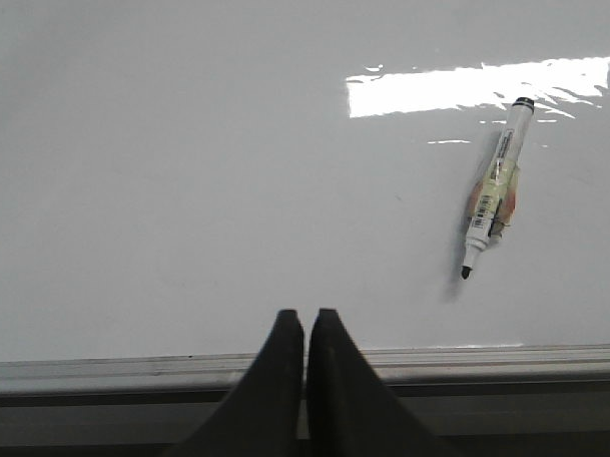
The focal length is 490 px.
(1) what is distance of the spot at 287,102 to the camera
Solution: It's about 373 millimetres away.
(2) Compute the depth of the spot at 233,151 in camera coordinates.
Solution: 361 millimetres, roughly.
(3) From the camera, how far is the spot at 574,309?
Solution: It's roughly 329 millimetres from the lens.
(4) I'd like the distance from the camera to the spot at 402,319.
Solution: Depth: 326 millimetres.
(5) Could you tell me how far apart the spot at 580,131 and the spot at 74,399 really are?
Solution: Best guess: 392 millimetres.
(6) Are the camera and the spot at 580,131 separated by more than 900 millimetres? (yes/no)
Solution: no
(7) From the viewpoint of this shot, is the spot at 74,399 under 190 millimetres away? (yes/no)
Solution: no
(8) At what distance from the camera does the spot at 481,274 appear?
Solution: Looks like 335 millimetres.
